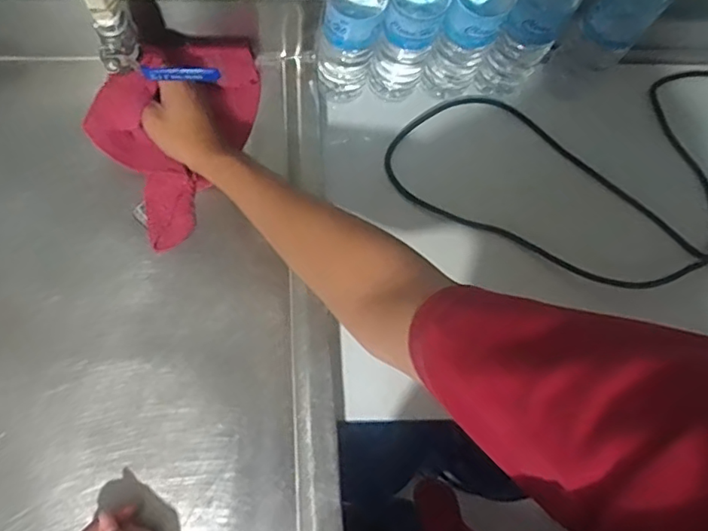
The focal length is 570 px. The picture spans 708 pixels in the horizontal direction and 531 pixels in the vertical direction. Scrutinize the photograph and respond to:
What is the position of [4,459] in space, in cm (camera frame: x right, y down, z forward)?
(-31.2, 17.2, 50.0)

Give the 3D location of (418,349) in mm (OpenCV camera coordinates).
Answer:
(37, 49, 357)

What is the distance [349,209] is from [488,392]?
36.2cm

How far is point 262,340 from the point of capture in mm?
555

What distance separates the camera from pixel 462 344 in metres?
0.327

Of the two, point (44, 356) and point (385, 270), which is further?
point (44, 356)

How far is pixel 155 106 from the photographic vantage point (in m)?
0.519

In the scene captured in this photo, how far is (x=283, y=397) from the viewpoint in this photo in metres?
0.542

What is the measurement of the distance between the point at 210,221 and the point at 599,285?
0.407 meters

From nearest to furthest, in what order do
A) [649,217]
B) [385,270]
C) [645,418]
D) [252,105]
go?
1. [645,418]
2. [385,270]
3. [252,105]
4. [649,217]

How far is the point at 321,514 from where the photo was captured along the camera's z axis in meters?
0.516

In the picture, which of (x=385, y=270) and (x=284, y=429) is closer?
(x=385, y=270)

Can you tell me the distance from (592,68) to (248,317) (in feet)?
1.613

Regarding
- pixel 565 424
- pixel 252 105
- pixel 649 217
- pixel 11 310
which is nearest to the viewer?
pixel 565 424

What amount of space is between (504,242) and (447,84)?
195 millimetres

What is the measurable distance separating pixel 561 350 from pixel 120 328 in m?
0.396

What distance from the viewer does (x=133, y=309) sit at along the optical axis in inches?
20.98

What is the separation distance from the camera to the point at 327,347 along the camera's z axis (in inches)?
21.98

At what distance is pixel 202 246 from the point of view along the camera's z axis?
0.562m

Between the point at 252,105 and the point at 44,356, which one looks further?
the point at 252,105

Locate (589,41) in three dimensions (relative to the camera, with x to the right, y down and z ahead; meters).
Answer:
(0.253, -0.246, 0.635)

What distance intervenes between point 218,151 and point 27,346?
0.835ft

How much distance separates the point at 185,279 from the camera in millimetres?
551
